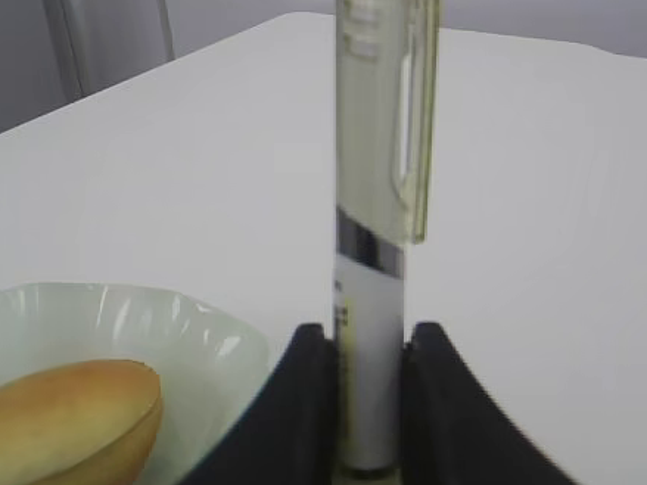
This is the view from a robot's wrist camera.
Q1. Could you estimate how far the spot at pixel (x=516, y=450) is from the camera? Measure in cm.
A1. Close to 8.0 cm.

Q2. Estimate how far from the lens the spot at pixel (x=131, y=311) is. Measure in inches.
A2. About 14.2 in from the camera.

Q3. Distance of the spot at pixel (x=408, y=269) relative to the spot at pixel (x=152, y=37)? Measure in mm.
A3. My estimate is 995 mm.

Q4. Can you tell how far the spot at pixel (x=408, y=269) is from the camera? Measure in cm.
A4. Approximately 45.4 cm.

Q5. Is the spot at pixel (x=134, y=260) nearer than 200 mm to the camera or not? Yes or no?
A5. no

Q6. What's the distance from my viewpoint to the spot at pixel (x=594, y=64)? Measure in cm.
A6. That's 75.5 cm.

